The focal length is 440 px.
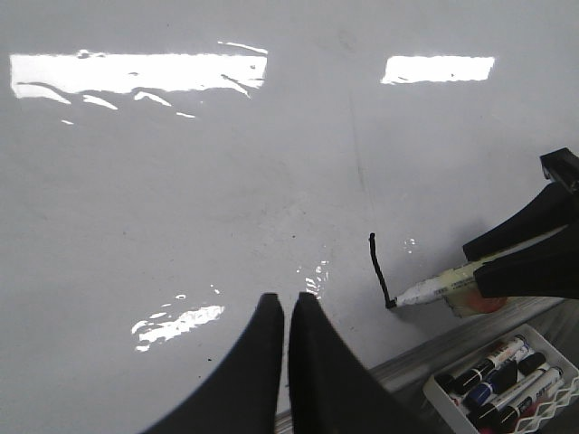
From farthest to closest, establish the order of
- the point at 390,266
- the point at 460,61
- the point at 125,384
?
the point at 460,61 → the point at 390,266 → the point at 125,384

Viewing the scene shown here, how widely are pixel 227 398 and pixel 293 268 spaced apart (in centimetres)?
21.0

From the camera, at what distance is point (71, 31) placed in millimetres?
235

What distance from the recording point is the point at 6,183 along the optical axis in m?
0.208

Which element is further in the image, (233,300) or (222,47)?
(222,47)

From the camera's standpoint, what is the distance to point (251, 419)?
0.207 ft

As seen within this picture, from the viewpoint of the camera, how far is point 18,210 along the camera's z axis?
208 millimetres

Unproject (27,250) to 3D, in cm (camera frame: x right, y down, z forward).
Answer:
(-12.1, 2.3, 20.7)

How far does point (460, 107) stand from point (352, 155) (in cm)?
14.1

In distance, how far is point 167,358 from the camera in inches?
9.01

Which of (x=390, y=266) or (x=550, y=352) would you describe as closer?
(x=390, y=266)

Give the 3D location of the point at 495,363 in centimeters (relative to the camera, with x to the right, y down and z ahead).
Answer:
(23.8, 19.0, 52.2)

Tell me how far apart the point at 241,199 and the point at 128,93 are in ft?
0.280

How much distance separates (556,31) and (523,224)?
0.366 metres

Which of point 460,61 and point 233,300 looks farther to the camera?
point 460,61

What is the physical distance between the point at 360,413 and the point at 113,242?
189 millimetres

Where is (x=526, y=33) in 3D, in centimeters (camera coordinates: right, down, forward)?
(25.3, -17.7, 48.4)

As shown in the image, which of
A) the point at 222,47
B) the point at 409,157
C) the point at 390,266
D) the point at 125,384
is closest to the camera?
the point at 125,384

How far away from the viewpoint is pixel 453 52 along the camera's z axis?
1.344 ft

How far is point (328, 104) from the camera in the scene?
1.048 ft

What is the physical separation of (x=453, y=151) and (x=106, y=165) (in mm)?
279

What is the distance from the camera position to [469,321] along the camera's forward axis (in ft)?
1.149

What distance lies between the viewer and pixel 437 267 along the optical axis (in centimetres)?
34.4
